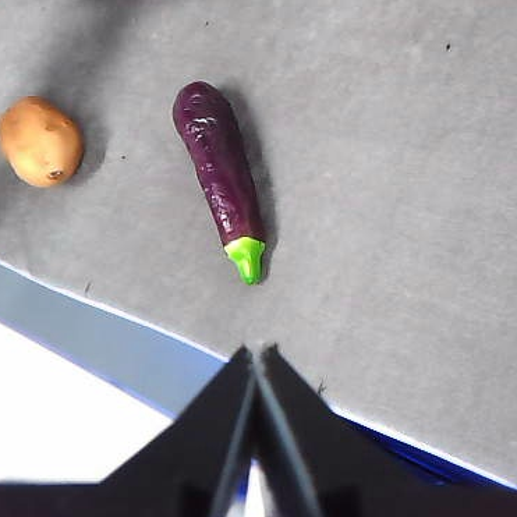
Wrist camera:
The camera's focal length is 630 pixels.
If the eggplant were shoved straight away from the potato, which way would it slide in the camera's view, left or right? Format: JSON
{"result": "right"}
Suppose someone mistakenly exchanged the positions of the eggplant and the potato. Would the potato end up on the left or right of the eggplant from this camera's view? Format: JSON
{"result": "right"}
